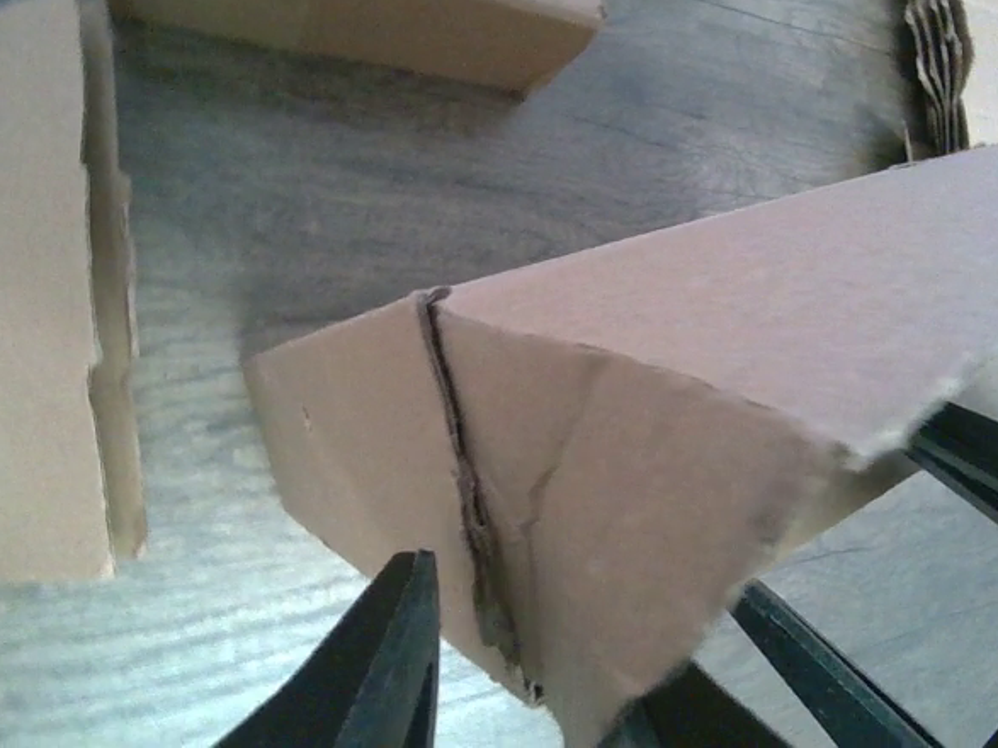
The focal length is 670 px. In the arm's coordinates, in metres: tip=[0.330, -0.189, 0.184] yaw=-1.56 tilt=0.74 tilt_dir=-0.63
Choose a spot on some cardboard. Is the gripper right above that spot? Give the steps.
Cardboard: at (41, 492)
Going straight down, the gripper lands at: (497, 588)
Gap right in the image ≈ -0.071 m
Gap up in the image ≈ 0.008 m
Image right, in the arm's axes = (cos(yaw), sin(yaw)) = (cos(-1.56), sin(-1.56)) = (0.011, -1.000)
Image up, in the arm's axes = (-sin(yaw), cos(yaw)) = (1.000, 0.011)
Move = gap right × image right + gap up × image up = -0.071 × (0.011, -1.000) + 0.008 × (1.000, 0.011) = (0.007, 0.071) m
Target = tip + move = (0.330, -0.189) + (0.007, 0.071) = (0.337, -0.118) m
Length of the move = √(0.007² + 0.071²) = 0.071 m
Lined up (within 0.02 m)? 0.071 ≥ 0.02, so no
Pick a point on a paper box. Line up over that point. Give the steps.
Paper box: at (470, 7)
Going straight down, the gripper lands at: (497, 588)
Gap right in the image ≈ 0.057 m, after correcting for the viewing angle (in raw pixels, the point is left of the landing spot)
Gap up in the image ≈ 0.185 m
Image right, in the arm's axes = (cos(yaw), sin(yaw)) = (cos(-1.56), sin(-1.56)) = (0.011, -1.000)
Image up, in the arm's axes = (-sin(yaw), cos(yaw)) = (1.000, 0.011)
Move = gap right × image right + gap up × image up = 0.057 × (0.011, -1.000) + 0.185 × (1.000, 0.011) = (0.186, -0.055) m
Target = tip + move = (0.330, -0.189) + (0.186, -0.055) = (0.516, -0.244) m
Length of the move = √(0.186² + (-0.055)²) = 0.194 m
Lined up before moving (within 0.02 m)? 0.194 ≥ 0.02, so no
